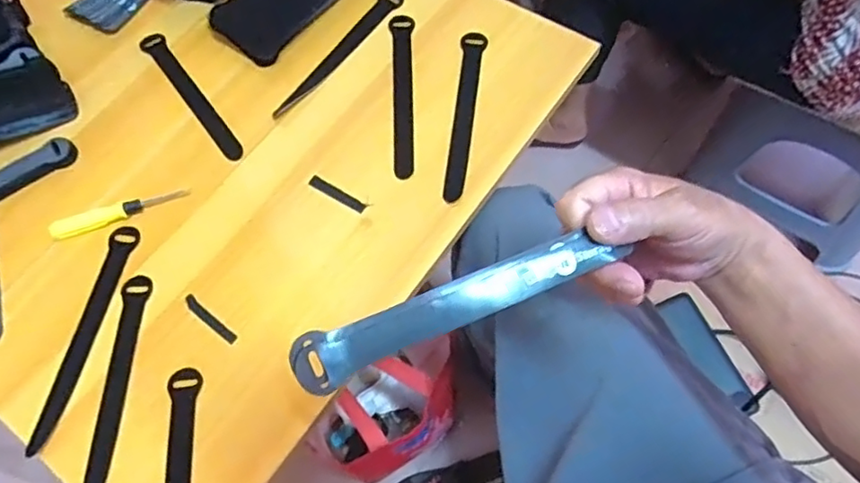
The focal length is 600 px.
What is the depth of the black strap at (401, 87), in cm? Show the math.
Edge pixels: (401, 15), (401, 179)
True size ≈ 16.4 cm
Size in the image = 179 - 15 = 164 px
Depth = focal length * true size / size in the image = 600 * 16.4 / 164 = 60.0 cm
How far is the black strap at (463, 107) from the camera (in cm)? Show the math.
Edge pixels: (475, 32), (455, 201)
True size ≈ 16.5 cm
Size in the image = sqrt((475 - 455)^2 + (201 - 32)^2) = 170 px
Depth = focal length * true size / size in the image = 600 * 16.5 / 170 = 58.2 cm
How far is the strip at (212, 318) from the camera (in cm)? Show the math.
Edge pixels: (185, 297), (234, 342)
True size ≈ 5.6 cm
Size in the image = sqrt((234 - 185)^2 + (342 - 297)^2) = 67 px
Depth = focal length * true size / size in the image = 600 * 5.6 / 67 = 50.1 cm
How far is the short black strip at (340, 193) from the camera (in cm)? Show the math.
Edge pixels: (310, 178), (364, 210)
True size ≈ 5.7 cm
Size in the image = sqrt((364 - 310)^2 + (210 - 178)^2) = 63 px
Depth = focal length * true size / size in the image = 600 * 5.7 / 63 = 54.3 cm
